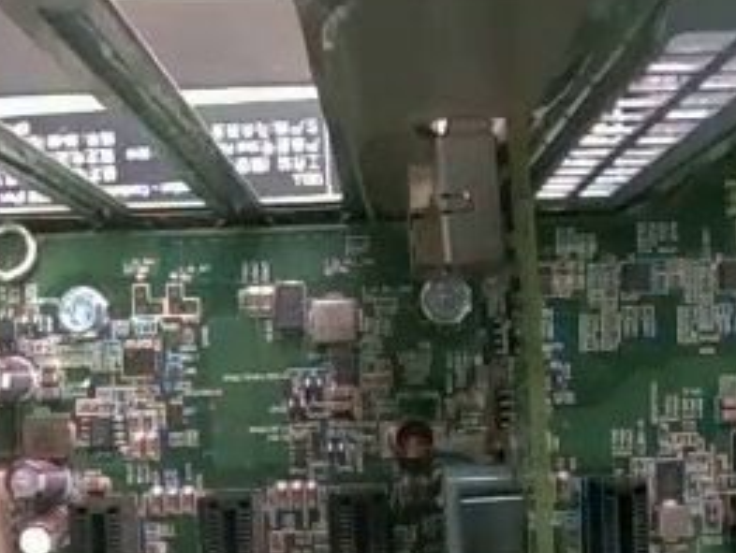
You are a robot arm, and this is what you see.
**Question:** Less than 20 cm from the camera: is that where the shiny metal bracket located at column 453, row 9 is?
a. No b. Yes
**Answer:** b

**Question:** Estimate how far from the lens the green motherboard located at column 265, row 360 is.
a. 8.9 cm b. 25.4 cm c. 12.7 cm d. 17.9 cm
**Answer:** d

**Question:** How far apart are the green motherboard located at column 265, row 360 and the shiny metal bracket located at column 453, row 9 in real space, point to point?
a. 27.7 cm b. 16.9 cm c. 45.5 cm d. 10.3 cm
**Answer:** d

**Question:** Taking depth into account, what's the distance between the spot at column 43, row 332 and the spot at column 692, row 237?
a. 10.6 cm b. 16.1 cm
**Answer:** a

**Question:** In this picture, how far from the camera is the spot at column 12, row 467?
a. 11.7 cm b. 17.1 cm
**Answer:** b

**Question:** distance camera the spot at column 540, row 74
a. 10.1 cm b. 16.8 cm
**Answer:** a

